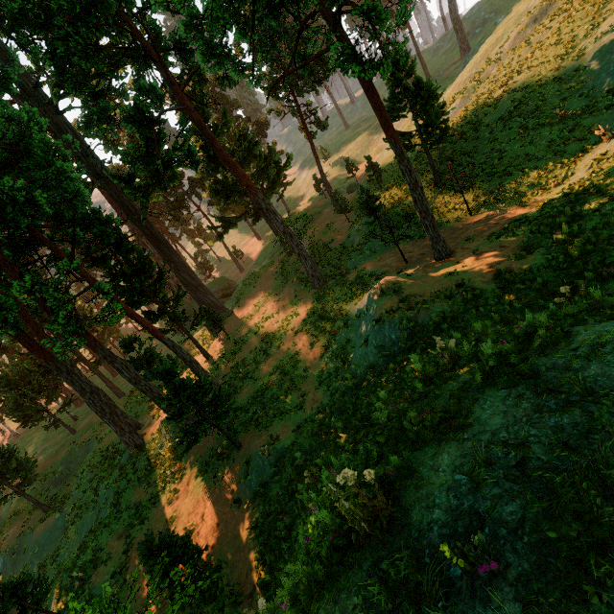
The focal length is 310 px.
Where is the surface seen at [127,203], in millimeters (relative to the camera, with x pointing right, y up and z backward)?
(-15427, 8845, -26328)

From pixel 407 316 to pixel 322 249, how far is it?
19.5m

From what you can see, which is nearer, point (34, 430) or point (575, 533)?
point (575, 533)

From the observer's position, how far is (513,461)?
9.53 ft

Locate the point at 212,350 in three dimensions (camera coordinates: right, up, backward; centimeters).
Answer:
(-854, -395, -2775)

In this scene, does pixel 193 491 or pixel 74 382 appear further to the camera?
pixel 74 382

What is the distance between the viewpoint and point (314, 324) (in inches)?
843

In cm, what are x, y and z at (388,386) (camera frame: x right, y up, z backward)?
(278, -272, -1053)

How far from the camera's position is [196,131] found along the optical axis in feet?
89.4

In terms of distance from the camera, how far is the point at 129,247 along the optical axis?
22.2 metres

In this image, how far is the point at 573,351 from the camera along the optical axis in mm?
4152

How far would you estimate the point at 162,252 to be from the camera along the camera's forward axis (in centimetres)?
2838

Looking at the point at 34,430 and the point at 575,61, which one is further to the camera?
the point at 34,430

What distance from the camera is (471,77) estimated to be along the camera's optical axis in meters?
29.2

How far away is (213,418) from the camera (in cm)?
1479

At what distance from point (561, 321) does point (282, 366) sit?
628 inches

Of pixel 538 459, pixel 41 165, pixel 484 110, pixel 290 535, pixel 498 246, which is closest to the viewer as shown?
pixel 538 459

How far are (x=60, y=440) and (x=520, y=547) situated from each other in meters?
43.5

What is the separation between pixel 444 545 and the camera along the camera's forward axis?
2338 mm

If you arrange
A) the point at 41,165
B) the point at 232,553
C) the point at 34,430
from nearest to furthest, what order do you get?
the point at 232,553 < the point at 41,165 < the point at 34,430

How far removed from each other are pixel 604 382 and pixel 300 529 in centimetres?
686

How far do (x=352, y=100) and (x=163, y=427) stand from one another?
84608 mm

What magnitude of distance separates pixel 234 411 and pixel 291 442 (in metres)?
6.01
